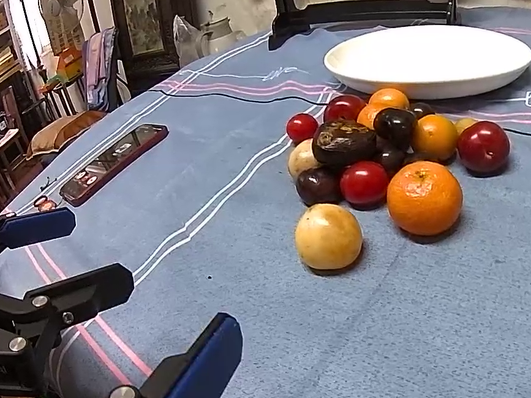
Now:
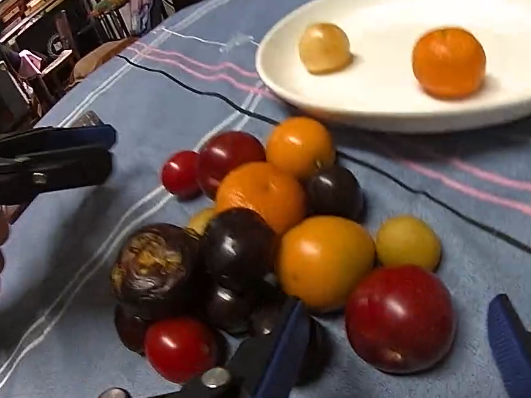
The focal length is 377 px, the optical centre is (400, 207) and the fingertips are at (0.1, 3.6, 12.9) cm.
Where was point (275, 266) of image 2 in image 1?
[412, 141]
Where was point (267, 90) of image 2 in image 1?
[337, 88]
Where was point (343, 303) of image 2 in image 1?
[449, 156]
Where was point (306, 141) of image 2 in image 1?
[394, 97]
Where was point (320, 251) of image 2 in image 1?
[435, 128]
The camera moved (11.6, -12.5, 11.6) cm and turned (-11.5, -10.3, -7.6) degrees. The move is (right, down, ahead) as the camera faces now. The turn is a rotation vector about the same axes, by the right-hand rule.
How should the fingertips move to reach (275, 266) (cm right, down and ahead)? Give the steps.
Same point in image 1: (412, 141)
Lens distortion: small
Without the rotation = (412, 141) rotated by (11.5, 10.3, 7.6) degrees = (499, 63)
Parallax in x = 499 - 275 = 224 px
Pixels from centre = 499 - 400 = 99 px
Depth = (focal length · move right - pixels from centre · move ahead) / parallax = (377 · 11.6 - 99 · 11.6) / 224 = (4373.2 - 1148.4) / 224 = 3224.8 / 224 = 14.4 cm
Right of the camera ≈ -5.0 cm
Down from the camera ≈ 2.4 cm
Offset = (right, down, depth) - fingertips = (-5.0, 2.4, 14.4) - (0.1, 3.6, 12.9) = (-5.1, -1.2, 1.5) cm
If I closed now, would that point be between the fingertips? no
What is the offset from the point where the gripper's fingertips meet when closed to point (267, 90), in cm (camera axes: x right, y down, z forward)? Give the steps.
Same point in image 1: (337, 88)
Lens distortion: large, but it has little effect on this depth
Without the rotation = (337, 88) rotated by (11.5, 10.3, 7.6) degrees = (426, -4)
Parallax in x = 426 - 267 = 159 px
Pixels from centre = 426 - 400 = 26 px
Depth = (focal length · move right - pixels from centre · move ahead) / parallax = (377 · 11.6 - 26 · 11.6) / 159 = (4373.2 - 301.6) / 159 = 4071.6 / 159 = 25.6 cm
Right of the camera ≈ -9.8 cm
Down from the camera ≈ -8.6 cm
Offset = (right, down, depth) - fingertips = (-9.8, -8.6, 25.6) - (0.1, 3.6, 12.9) = (-9.9, -12.2, 12.7) cm
If I closed now, would that point be between the fingertips? no
